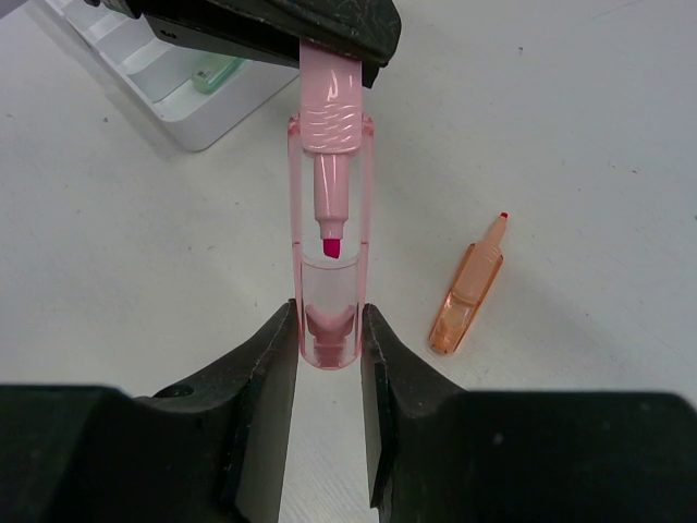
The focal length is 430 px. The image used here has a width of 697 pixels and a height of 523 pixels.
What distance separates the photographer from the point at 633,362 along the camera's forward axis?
0.28m

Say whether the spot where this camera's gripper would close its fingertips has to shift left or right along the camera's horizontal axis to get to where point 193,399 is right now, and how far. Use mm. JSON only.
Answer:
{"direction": "left", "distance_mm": 19}

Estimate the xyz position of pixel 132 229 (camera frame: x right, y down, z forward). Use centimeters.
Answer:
(-19.1, -3.4, 37.5)

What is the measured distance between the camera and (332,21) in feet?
0.37

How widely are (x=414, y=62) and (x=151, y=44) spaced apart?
0.28 meters

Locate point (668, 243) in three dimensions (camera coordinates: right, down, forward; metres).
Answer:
(0.230, -0.018, 0.304)

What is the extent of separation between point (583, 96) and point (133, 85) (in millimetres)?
394

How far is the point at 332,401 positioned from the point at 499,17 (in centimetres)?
38.2

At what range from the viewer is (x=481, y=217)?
0.33 meters

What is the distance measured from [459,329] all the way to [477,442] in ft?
0.89

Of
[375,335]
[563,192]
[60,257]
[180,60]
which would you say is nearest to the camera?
[375,335]

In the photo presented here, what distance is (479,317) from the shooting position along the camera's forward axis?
304mm

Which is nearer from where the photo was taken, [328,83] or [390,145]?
[328,83]

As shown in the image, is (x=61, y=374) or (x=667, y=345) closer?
(x=667, y=345)

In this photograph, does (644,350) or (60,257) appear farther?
(60,257)

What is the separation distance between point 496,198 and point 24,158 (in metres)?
0.46

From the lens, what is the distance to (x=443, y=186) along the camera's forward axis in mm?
346

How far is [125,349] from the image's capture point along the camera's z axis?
33.4cm

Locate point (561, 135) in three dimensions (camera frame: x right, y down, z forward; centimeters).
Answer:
(17.5, -10.9, 34.8)

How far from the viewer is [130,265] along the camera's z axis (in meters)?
0.36

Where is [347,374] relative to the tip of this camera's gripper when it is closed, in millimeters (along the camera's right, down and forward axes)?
(6, 59, 154)

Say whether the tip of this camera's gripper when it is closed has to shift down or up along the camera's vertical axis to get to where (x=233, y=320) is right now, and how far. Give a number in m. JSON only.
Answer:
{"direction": "down", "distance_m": 0.024}

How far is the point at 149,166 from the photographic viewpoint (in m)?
0.40

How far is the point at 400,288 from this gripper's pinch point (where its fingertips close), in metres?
0.18

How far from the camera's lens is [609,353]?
28.4 centimetres

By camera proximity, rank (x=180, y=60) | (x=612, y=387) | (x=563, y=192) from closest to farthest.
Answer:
(x=612, y=387), (x=563, y=192), (x=180, y=60)

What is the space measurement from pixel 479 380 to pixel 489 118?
22.1cm
